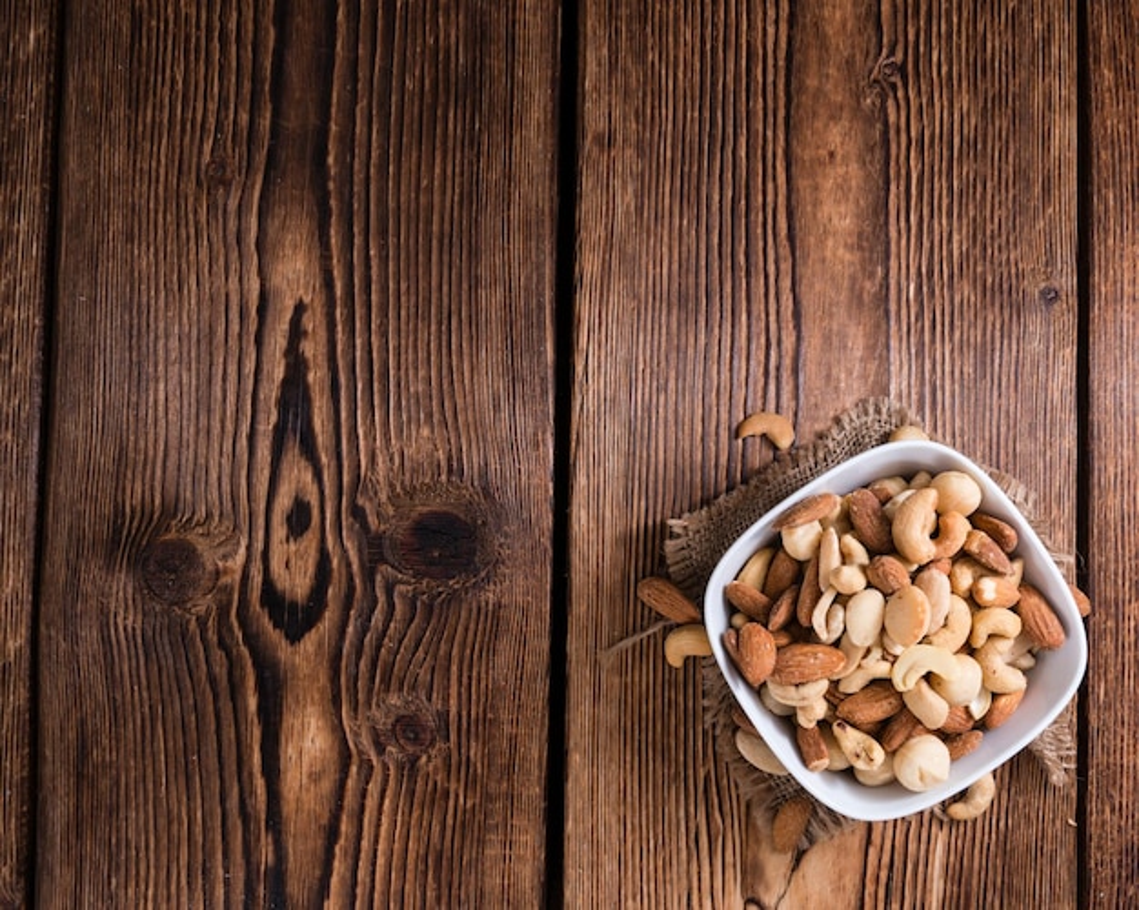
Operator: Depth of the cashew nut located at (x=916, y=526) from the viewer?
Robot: 52.6 cm
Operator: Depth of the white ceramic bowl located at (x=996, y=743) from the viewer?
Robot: 54.2 cm
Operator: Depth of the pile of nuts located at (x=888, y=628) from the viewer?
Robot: 52.7 cm
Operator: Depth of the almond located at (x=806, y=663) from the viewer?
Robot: 52.7 cm
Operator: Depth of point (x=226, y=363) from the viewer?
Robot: 58.5 cm
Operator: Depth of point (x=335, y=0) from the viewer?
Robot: 58.8 cm
